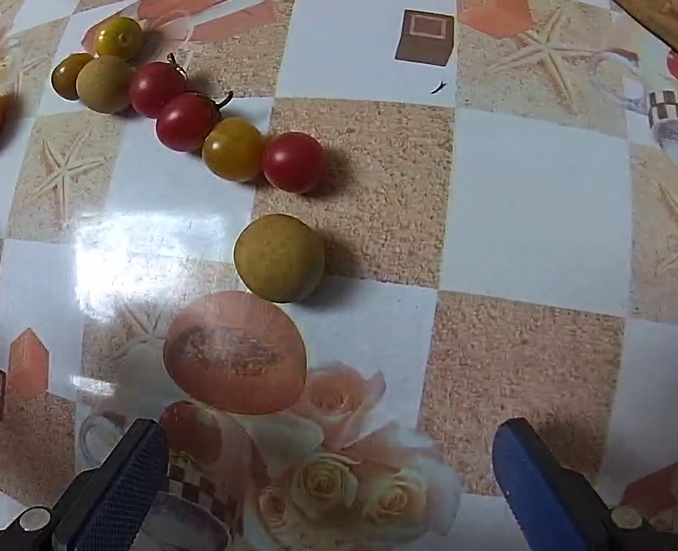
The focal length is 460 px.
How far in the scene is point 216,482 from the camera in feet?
0.48

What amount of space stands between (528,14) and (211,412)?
0.19 metres

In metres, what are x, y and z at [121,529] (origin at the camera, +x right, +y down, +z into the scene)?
(-0.047, 0.054, 0.078)

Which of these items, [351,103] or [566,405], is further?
[351,103]

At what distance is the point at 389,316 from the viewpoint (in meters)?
0.14

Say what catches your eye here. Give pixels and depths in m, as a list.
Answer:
- longan (279, 257): 0.130 m
- table (524, 241): 0.139 m

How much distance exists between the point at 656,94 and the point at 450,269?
0.11m

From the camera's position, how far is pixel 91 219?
16.8cm

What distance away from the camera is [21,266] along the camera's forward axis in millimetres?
174

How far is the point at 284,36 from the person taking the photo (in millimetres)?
163

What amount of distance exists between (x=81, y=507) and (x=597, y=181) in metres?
0.17

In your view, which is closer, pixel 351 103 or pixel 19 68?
pixel 351 103

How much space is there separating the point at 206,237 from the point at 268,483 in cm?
8.9

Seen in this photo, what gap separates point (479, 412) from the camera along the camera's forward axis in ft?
0.44

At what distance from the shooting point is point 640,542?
0.192 ft

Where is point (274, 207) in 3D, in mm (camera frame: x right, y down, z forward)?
(-22, -23, 155)

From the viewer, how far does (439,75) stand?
0.15 meters

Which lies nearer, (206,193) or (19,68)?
(206,193)
